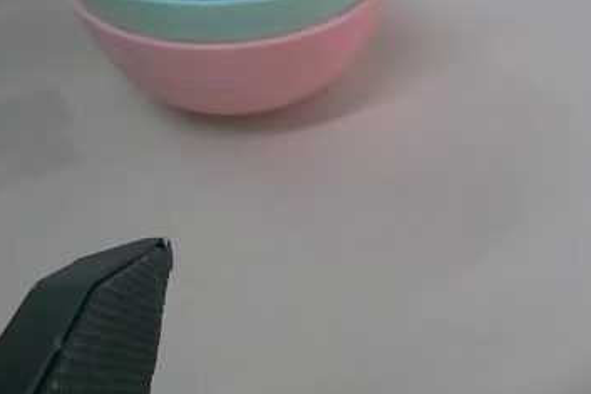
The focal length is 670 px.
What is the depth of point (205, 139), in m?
0.28
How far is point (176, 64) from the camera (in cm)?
24.7
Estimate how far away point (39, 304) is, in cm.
7.3
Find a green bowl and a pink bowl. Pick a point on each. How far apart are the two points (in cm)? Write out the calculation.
Green bowl: at (295, 9), depth ≈ 23.7 cm
Pink bowl: at (262, 74), depth ≈ 25.3 cm
Difference across the image ≈ 2.5 cm
Depth difference = 25.3 - 23.7 = 1.6 cm
Distance = sqrt(difference across the image^2 + depth difference^2) = sqrt(2.5^2 + 1.6^2) = 3.0 cm
